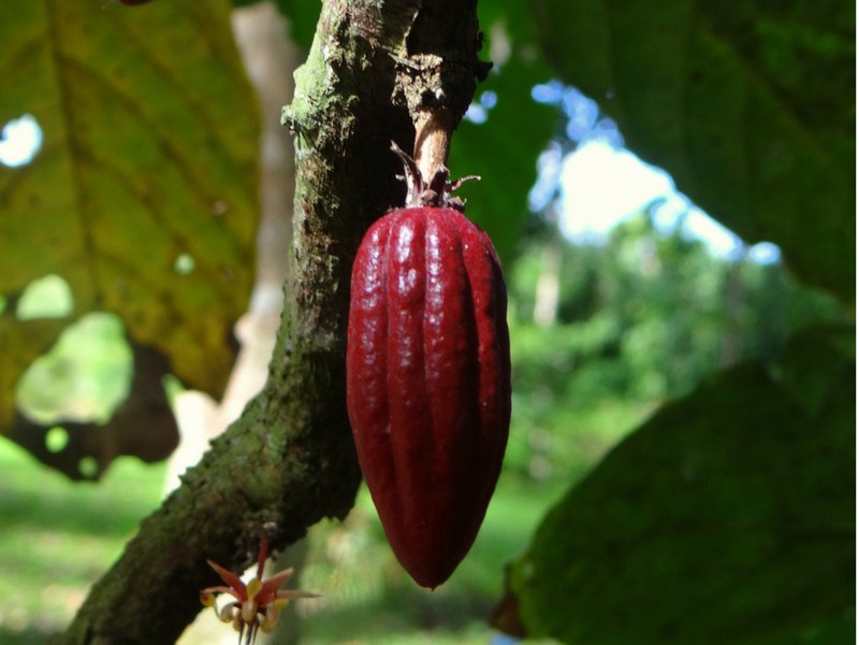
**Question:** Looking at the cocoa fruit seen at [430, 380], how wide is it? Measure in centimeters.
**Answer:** Roughly 3cm.

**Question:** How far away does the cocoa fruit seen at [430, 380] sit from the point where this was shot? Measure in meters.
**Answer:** Roughly 0.27m.

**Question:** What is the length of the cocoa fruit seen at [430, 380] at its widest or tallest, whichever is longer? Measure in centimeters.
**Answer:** Roughly 8cm.

